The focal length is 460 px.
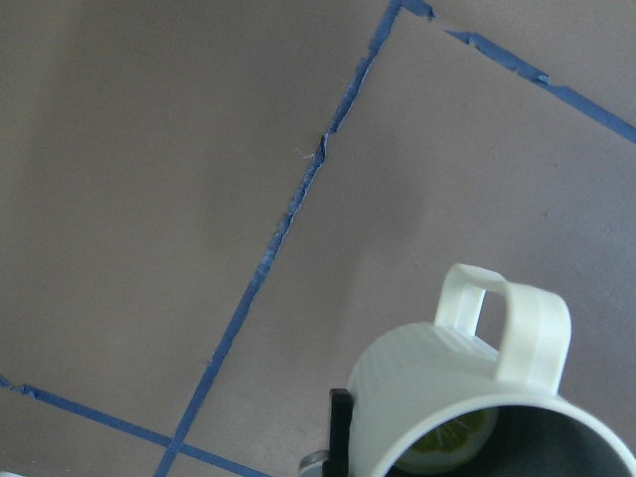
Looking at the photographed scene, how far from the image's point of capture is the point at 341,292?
371 millimetres

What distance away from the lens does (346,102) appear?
1.097 feet

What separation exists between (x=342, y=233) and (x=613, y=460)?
232mm

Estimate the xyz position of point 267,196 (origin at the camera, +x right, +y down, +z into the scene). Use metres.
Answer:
(-0.038, -0.034, 0.348)

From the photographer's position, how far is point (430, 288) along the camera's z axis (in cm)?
37.4

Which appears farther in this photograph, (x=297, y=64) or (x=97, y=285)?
(x=97, y=285)

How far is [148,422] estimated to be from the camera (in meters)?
0.388

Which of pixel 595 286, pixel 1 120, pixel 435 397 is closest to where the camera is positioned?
pixel 435 397

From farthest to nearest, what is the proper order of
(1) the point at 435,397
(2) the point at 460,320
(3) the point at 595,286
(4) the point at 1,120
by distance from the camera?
(3) the point at 595,286 → (4) the point at 1,120 → (2) the point at 460,320 → (1) the point at 435,397

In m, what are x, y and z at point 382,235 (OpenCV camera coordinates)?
(0.050, -0.005, 0.361)

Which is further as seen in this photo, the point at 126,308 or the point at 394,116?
the point at 126,308

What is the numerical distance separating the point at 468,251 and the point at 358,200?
3.90 inches

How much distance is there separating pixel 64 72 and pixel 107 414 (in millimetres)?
269

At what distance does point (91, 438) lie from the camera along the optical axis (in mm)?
388

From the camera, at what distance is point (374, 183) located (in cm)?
35.0

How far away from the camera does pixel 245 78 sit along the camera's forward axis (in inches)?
12.84

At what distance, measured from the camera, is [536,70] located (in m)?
0.337

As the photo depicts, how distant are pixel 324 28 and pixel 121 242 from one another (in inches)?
8.49

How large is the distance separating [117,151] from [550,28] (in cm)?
32.3

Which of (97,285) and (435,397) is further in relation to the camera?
(97,285)

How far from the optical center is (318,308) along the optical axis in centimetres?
37.3

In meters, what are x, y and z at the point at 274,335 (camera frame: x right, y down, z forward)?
(-0.036, 0.077, 0.376)

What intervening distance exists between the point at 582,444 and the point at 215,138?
282mm
